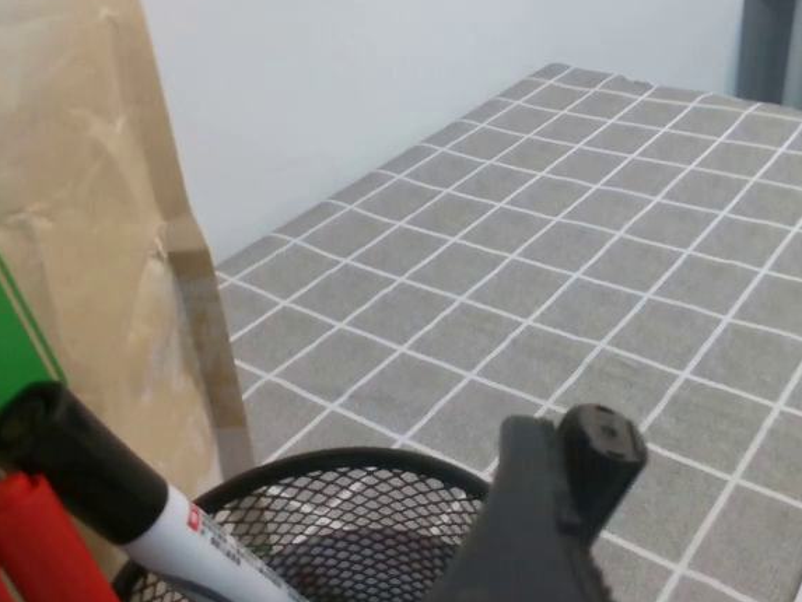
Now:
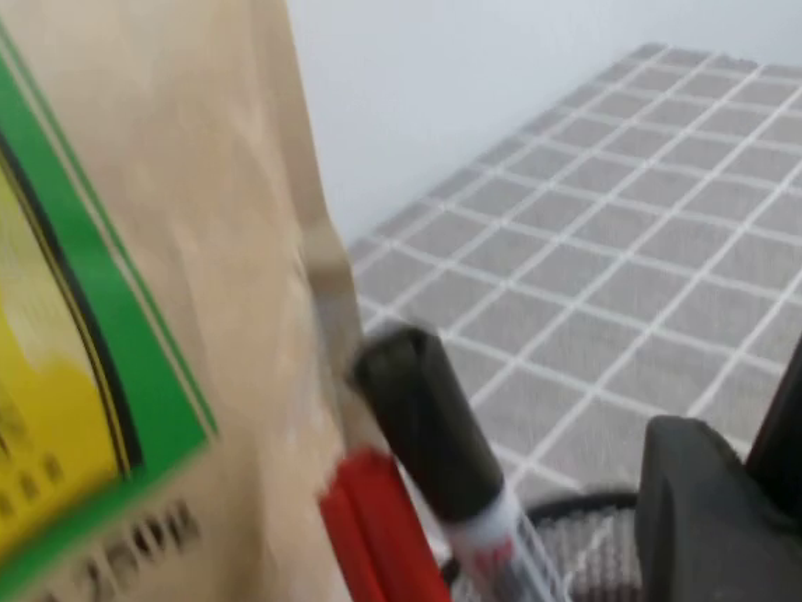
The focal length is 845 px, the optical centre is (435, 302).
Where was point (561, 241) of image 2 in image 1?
[455, 242]
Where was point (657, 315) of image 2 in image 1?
[534, 311]
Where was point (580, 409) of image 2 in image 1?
[455, 392]
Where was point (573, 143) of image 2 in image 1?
[474, 154]
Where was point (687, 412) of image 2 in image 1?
[551, 396]
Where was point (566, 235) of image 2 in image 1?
[459, 238]
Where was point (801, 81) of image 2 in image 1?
[688, 103]
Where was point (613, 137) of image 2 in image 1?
[512, 150]
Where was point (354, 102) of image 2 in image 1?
[262, 108]
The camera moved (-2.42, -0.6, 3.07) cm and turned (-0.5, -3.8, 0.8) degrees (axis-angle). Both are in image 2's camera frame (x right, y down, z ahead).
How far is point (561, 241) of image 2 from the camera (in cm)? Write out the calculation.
Match in image 1: (455, 242)
Lens distortion: small
With the camera's turn undone = (455, 242) rotated by (0.5, 3.8, -0.8) degrees = (510, 234)
Parallax in x = 510 − 561 = -51 px
Pixels from centre = 510 − 435 = 75 px
Depth = (focal length × move right − pixels from centre × move ahead) / parallax = (845 × (-2.42) − 75 × 3.07) / (-51) = (-2044.9 − 230.25) / (-51) = -2275.15 / (-51) = 44.6 cm
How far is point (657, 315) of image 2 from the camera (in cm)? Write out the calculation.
Match in image 1: (534, 311)
Lens distortion: small
With the camera's turn undone = (534, 311) rotated by (0.5, 3.8, -0.8) degrees = (591, 302)
Parallax in x = 591 − 657 = -66 px
Pixels from centre = 591 − 435 = 156 px
Depth = (focal length × move right − pixels from centre × move ahead) / parallax = (845 × (-2.42) − 156 × 3.07) / (-66) = (-2044.9 − 478.92) / (-66) = -2523.82 / (-66) = 38.2 cm
